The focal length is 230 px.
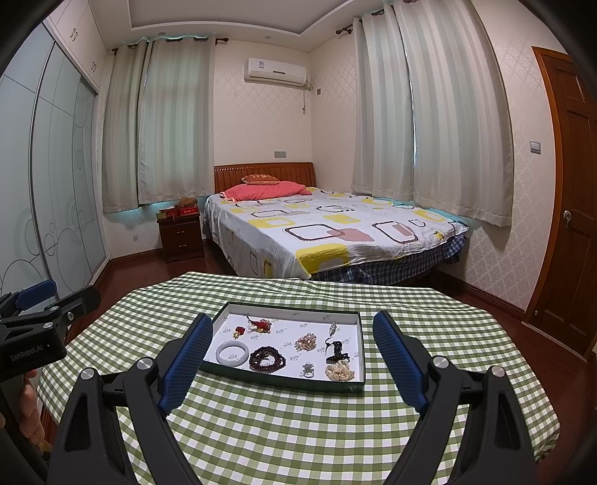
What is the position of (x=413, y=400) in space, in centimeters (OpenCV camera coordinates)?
(4.6, 5.5, 6.5)

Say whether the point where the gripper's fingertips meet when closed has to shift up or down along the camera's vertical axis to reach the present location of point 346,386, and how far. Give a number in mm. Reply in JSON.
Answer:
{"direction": "down", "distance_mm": 182}

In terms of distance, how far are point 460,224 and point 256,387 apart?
5.659ft

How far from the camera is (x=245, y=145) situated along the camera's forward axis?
2.597m

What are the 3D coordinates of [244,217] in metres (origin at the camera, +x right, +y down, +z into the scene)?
(-0.295, -0.242, 1.417)

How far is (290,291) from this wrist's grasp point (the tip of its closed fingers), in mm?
576

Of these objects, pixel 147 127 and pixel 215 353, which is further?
pixel 147 127

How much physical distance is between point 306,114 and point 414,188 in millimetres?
1979

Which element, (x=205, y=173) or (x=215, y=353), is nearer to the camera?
(x=215, y=353)

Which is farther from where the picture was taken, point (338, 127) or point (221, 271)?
point (338, 127)

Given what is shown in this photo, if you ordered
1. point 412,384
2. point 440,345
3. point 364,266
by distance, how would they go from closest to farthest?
point 412,384
point 440,345
point 364,266

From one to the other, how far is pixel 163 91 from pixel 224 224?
1877mm

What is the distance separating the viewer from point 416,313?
1.765 ft

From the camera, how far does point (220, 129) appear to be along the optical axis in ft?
7.807

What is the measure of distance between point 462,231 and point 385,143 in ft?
3.519

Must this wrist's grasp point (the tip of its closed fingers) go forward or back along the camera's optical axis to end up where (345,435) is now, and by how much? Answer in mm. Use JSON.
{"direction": "forward", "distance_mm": 129}

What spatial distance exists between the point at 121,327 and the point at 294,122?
3.113 meters

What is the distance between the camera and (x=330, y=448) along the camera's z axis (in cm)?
24.0

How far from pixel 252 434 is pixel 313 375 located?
0.162 meters

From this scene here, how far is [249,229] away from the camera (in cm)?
120.1

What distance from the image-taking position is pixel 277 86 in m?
2.474

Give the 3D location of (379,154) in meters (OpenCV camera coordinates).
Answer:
(0.831, -0.955, 1.886)

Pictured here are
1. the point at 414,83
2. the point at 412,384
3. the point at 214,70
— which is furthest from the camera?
the point at 214,70

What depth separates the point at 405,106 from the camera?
1487 millimetres

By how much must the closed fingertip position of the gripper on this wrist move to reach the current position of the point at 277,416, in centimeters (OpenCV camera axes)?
(-2.4, 22.1, 17.2)

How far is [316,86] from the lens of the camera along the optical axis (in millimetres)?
2539

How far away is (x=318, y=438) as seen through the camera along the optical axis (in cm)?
25.9
